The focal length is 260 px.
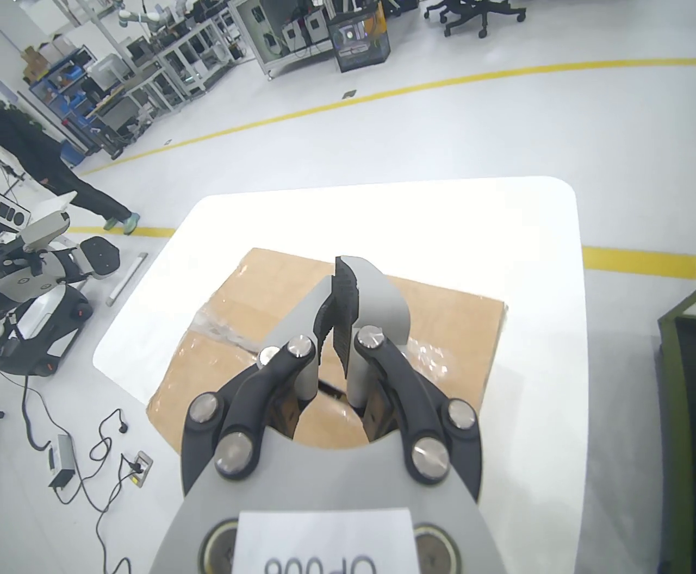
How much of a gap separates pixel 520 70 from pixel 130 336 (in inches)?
100.68

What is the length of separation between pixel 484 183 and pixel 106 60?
589.5 centimetres

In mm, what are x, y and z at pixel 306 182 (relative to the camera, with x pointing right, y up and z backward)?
(-223, 648, -1774)

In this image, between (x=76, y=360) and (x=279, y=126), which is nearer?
(x=76, y=360)

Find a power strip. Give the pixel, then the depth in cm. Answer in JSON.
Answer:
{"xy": [66, 451], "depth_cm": 123.8}

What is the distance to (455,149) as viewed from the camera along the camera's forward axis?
1461 mm

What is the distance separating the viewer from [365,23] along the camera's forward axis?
7.145 feet

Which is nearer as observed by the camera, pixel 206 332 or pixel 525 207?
pixel 206 332

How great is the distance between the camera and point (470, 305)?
0.214 meters

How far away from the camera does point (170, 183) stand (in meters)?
2.605

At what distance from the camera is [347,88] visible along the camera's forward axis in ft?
7.619

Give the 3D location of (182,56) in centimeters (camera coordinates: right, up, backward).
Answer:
(-233.7, 333.6, -368.0)

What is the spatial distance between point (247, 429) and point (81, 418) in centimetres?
205.6

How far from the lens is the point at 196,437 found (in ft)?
0.201

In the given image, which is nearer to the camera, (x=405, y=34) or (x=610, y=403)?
(x=610, y=403)

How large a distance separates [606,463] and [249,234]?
3.739ft

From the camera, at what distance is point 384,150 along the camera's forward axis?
5.495ft

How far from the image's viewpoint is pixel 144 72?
3759mm
